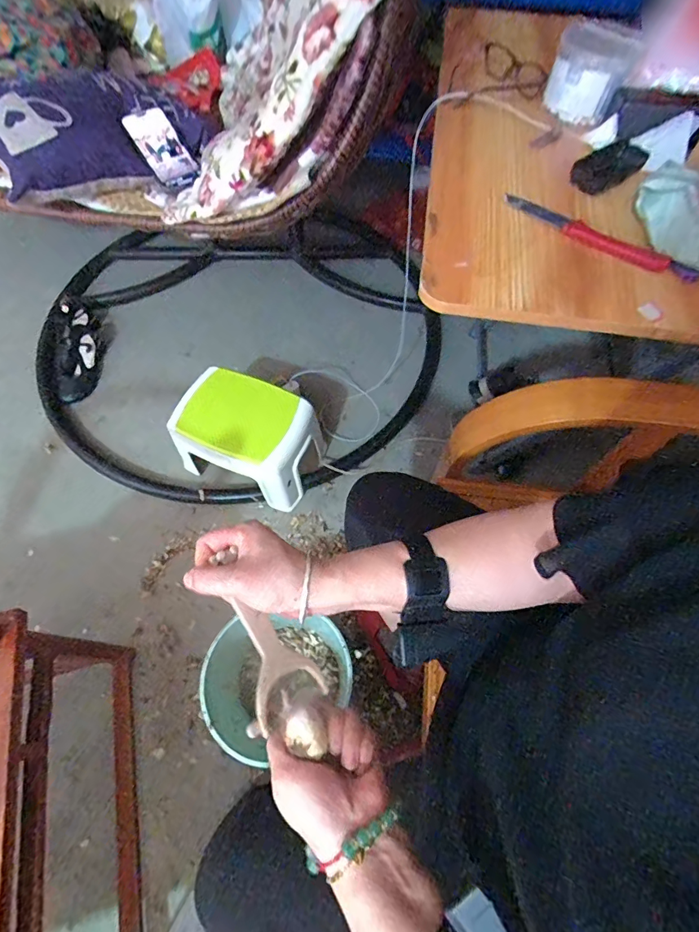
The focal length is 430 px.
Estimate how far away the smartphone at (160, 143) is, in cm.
73.5
